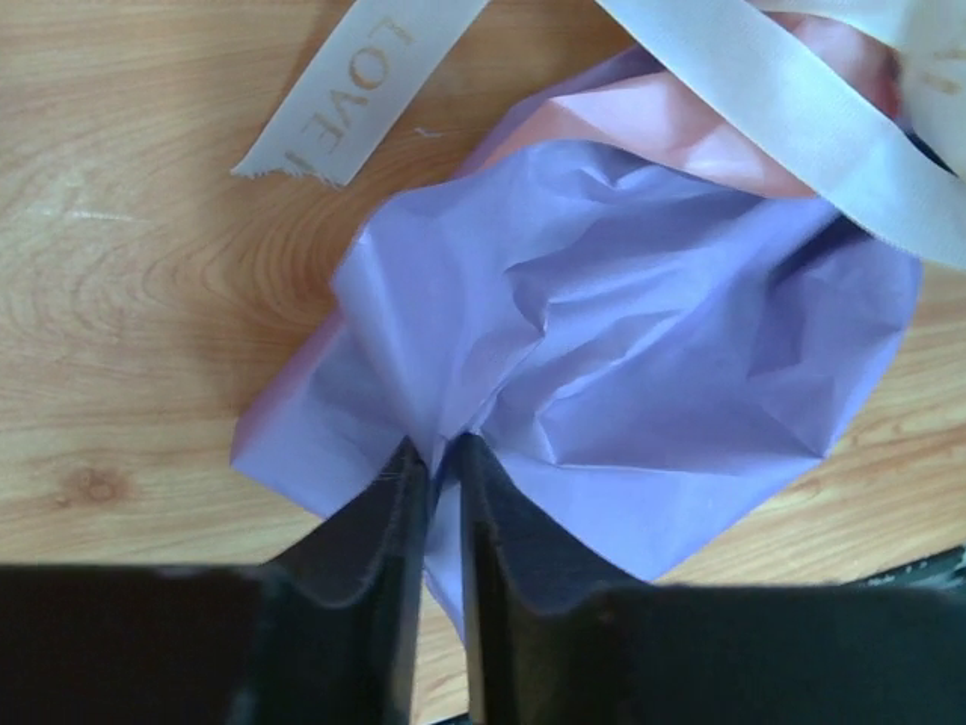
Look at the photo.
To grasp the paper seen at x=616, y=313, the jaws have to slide right.
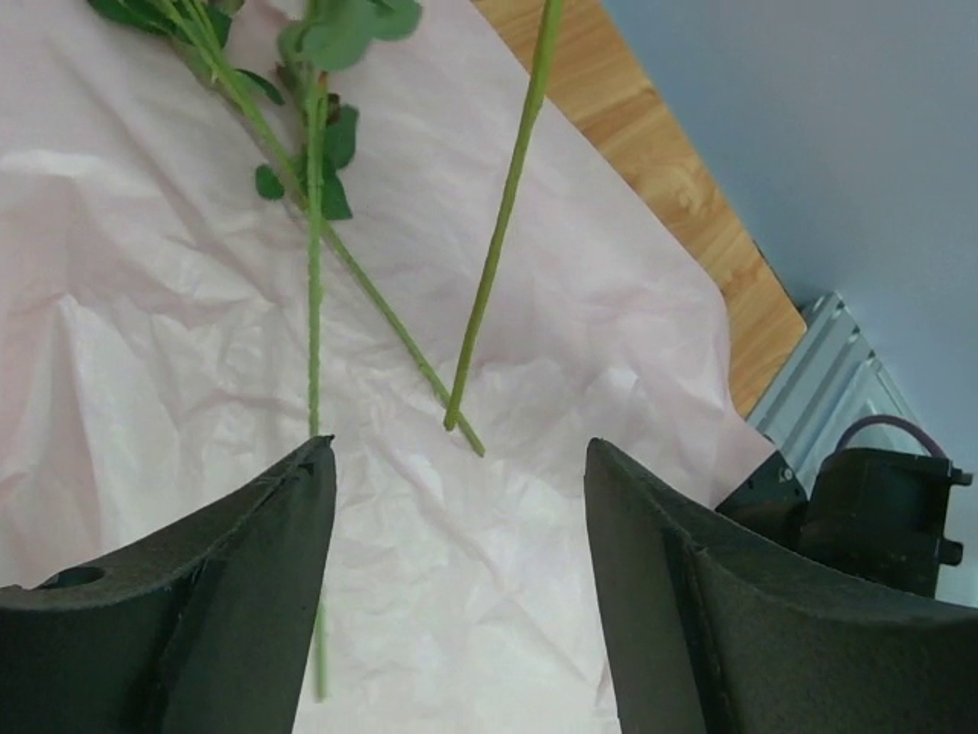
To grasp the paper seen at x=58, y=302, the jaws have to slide left.
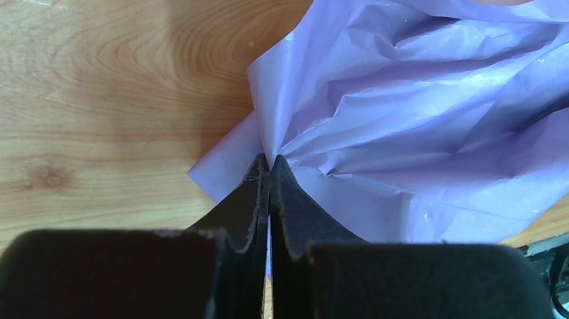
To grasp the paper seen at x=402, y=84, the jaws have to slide right.
